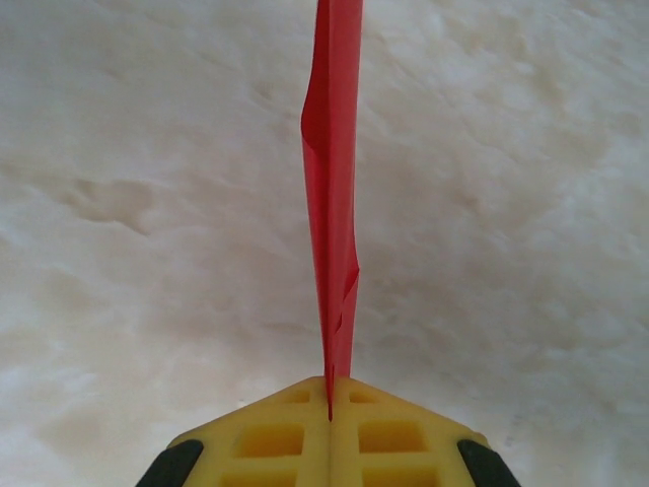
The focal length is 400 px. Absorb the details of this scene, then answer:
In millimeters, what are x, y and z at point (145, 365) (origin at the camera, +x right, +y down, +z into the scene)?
(-90, 59, 200)

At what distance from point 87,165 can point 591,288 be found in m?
0.337

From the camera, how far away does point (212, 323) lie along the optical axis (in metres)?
0.213

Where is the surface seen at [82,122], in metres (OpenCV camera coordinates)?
(-0.132, -0.068, 0.215)

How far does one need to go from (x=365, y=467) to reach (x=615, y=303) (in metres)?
0.310

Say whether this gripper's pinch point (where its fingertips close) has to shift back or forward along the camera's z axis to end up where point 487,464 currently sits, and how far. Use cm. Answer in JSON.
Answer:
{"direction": "back", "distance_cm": 3.6}

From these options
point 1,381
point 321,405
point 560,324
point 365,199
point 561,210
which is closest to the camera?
point 321,405

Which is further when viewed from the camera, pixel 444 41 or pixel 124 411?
pixel 444 41

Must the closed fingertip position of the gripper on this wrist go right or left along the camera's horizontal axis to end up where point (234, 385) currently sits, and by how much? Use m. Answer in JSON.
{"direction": "left", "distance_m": 0.048}

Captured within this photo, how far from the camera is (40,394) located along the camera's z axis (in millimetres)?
186

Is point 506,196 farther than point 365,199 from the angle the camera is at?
Yes

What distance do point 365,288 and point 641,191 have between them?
25.5 centimetres

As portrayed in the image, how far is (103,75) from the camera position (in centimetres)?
22.3

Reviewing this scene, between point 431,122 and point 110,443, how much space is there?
26.8 centimetres

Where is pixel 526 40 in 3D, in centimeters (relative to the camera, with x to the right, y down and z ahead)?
(16.3, -16.8, 31.9)

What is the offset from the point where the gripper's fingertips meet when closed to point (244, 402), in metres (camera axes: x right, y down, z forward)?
(-0.043, 0.046, 0.116)

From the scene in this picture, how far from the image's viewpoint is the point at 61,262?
19.9 centimetres

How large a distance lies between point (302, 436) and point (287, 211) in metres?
0.178

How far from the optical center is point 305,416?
7.2 cm

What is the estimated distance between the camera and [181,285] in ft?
0.696

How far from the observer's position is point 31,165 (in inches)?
8.04

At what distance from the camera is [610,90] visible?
1.095 ft

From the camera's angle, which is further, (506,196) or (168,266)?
(506,196)

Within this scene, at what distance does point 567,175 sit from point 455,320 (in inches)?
5.99

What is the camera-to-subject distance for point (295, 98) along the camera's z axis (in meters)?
0.252

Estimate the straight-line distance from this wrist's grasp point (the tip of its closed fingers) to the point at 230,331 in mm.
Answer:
132

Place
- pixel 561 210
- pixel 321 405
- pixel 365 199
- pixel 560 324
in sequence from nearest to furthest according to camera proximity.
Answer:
pixel 321 405, pixel 365 199, pixel 560 324, pixel 561 210
